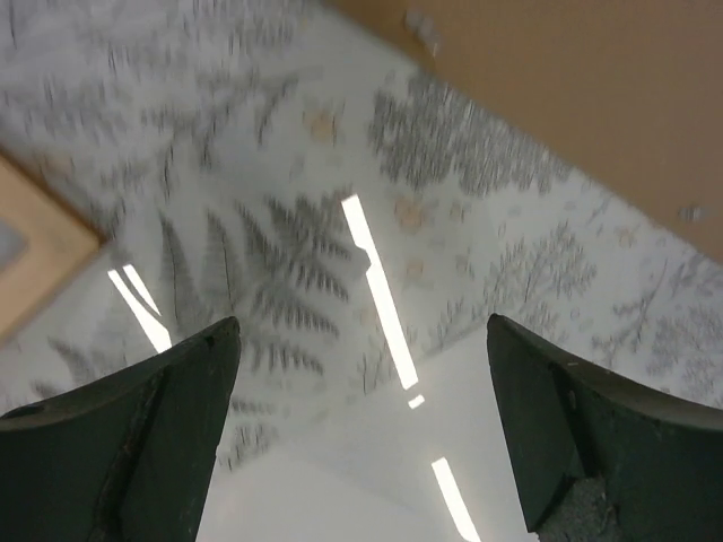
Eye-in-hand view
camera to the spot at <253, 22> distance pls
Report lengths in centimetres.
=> 18.4 centimetres
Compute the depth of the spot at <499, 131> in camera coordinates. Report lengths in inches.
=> 8.9 inches
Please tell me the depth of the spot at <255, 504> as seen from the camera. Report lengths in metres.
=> 0.214 metres
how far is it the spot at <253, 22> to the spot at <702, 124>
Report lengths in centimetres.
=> 26.8 centimetres
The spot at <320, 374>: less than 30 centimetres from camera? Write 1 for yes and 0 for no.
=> 1
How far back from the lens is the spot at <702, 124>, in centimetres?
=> 26.9 centimetres
